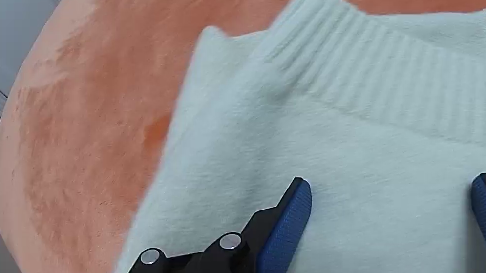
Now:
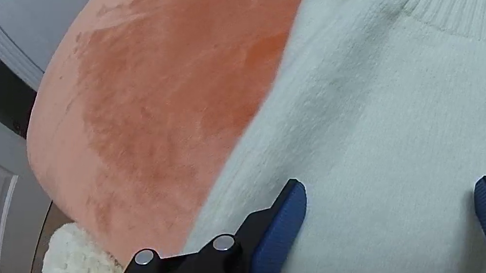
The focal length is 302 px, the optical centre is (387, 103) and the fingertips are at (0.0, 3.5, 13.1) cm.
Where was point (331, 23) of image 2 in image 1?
[207, 110]
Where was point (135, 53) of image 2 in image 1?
[56, 124]
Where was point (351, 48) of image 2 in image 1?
[219, 152]
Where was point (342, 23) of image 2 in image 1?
[215, 113]
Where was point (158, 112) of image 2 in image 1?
[74, 198]
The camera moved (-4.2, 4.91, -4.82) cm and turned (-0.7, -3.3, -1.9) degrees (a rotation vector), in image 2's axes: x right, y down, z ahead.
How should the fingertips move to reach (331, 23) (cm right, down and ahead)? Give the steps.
Match in image 1: (207, 110)
Lens distortion: too large to triangulate
Depth ≈ 16.2 cm
Right of the camera ≈ -3.1 cm
Down from the camera ≈ -4.5 cm
From the fingertips = (right, down, depth) - fingertips = (-3.1, -4.5, 16.2) - (0.0, 3.5, 13.1) = (-3.1, -8.0, 3.1) cm
If I closed now, would that point be between the fingertips? no
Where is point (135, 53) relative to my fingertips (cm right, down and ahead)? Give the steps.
Match in image 1: (56, 124)
Lens distortion: too large to triangulate
Depth ≈ 19.2 cm
Right of the camera ≈ -22.0 cm
Down from the camera ≈ -4.3 cm
From the fingertips = (right, down, depth) - fingertips = (-22.0, -4.3, 19.2) - (0.0, 3.5, 13.1) = (-22.0, -7.8, 6.1) cm
If I closed now, would that point be between the fingertips? no
